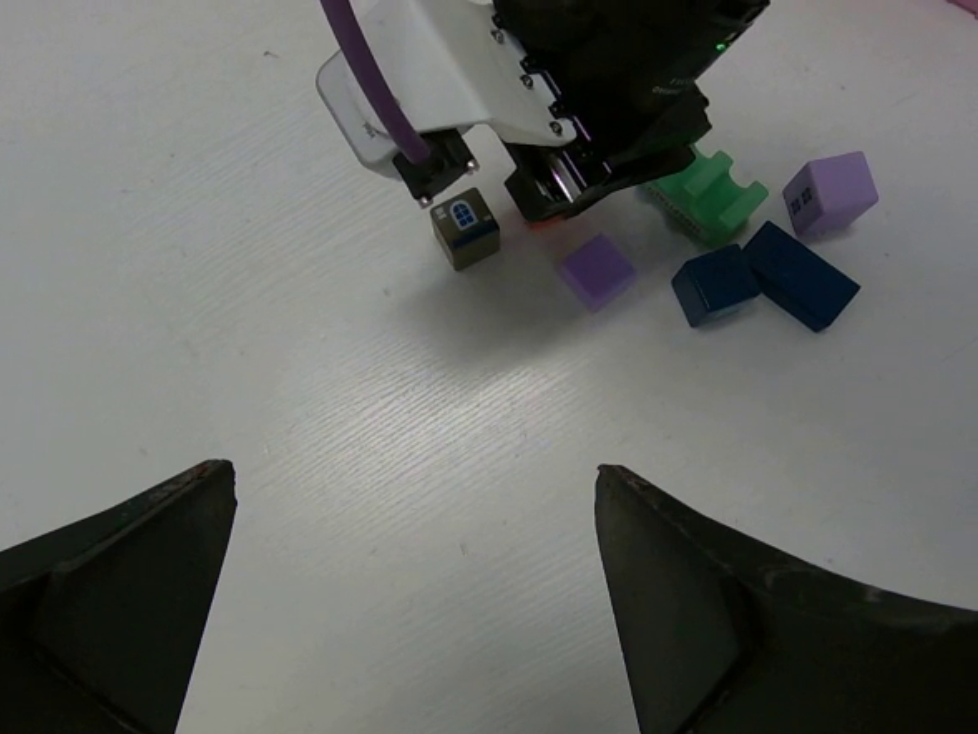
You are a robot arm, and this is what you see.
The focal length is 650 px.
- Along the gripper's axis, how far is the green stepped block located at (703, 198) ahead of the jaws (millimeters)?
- around 225 mm
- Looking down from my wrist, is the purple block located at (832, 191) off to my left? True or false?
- false
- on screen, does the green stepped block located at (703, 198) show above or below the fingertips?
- above
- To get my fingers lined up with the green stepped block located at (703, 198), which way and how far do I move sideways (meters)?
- right: 0.148 m
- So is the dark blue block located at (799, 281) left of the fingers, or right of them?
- right
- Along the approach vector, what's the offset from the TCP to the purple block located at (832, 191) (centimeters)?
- around 21.7 cm
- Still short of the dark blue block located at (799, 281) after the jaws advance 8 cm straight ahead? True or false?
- true
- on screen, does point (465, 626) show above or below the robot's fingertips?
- below
